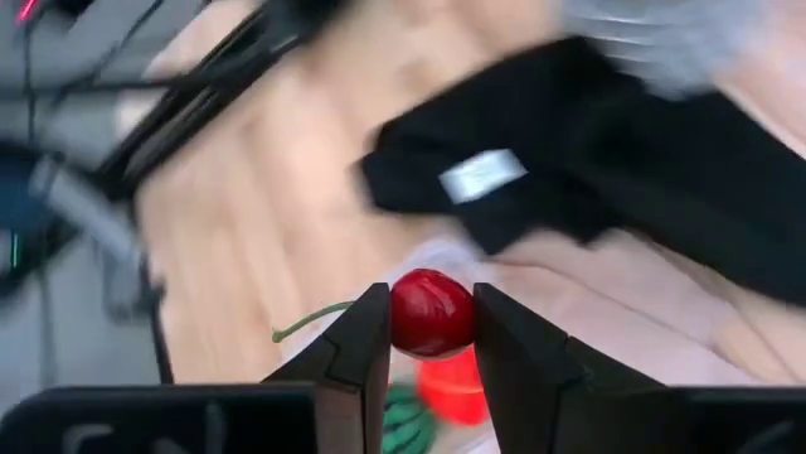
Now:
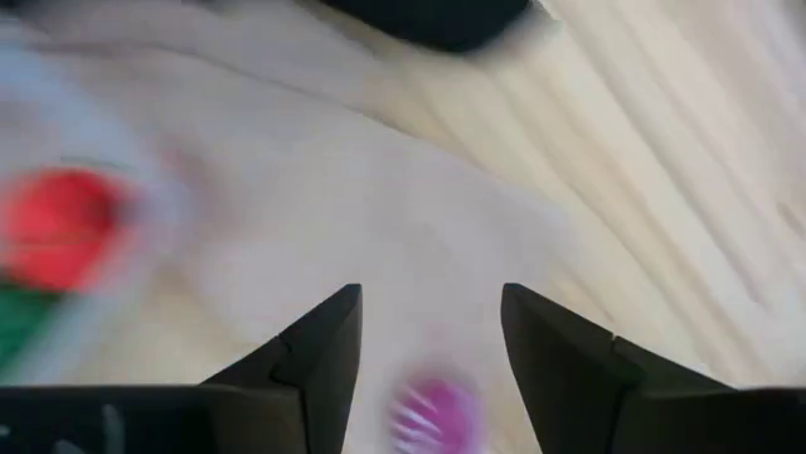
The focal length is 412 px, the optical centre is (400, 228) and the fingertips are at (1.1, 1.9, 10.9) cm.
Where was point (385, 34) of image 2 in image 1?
[733, 283]
